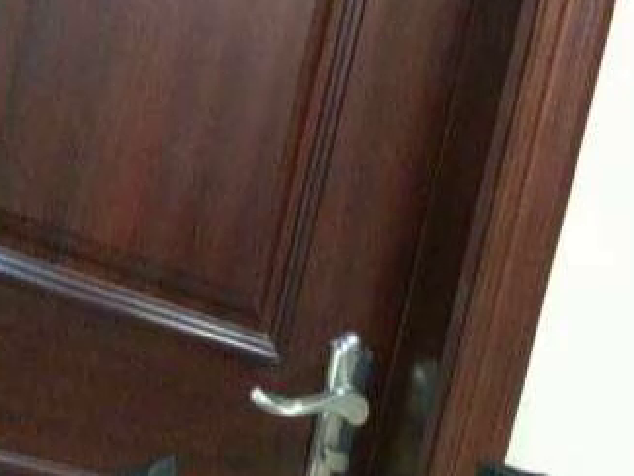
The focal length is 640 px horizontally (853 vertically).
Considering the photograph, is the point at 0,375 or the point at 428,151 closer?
the point at 0,375

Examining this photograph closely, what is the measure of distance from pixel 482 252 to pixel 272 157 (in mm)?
204

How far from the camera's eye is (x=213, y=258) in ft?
1.944

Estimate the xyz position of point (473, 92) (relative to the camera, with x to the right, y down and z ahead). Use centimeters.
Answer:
(14.8, -10.4, 61.2)

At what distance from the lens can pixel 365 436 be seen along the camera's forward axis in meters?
0.629

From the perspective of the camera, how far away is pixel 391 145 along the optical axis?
63.1 centimetres

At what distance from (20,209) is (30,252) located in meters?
0.029

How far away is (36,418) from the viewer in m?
0.554

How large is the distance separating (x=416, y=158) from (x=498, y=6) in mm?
130

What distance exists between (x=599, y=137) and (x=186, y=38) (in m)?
0.383

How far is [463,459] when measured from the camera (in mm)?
550

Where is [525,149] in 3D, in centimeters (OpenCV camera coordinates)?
(17.9, -5.7, 55.3)

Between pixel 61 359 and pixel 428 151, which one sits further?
pixel 428 151

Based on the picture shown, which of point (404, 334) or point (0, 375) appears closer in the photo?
point (0, 375)

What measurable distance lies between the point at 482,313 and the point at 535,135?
123 millimetres

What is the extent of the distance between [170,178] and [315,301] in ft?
0.538

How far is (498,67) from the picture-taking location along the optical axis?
587mm

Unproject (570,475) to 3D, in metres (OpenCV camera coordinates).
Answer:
(0.239, 0.168, 0.601)

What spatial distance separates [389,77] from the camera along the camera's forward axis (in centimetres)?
62.7

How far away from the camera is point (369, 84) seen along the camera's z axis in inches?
24.51

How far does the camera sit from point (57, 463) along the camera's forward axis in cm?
56.1
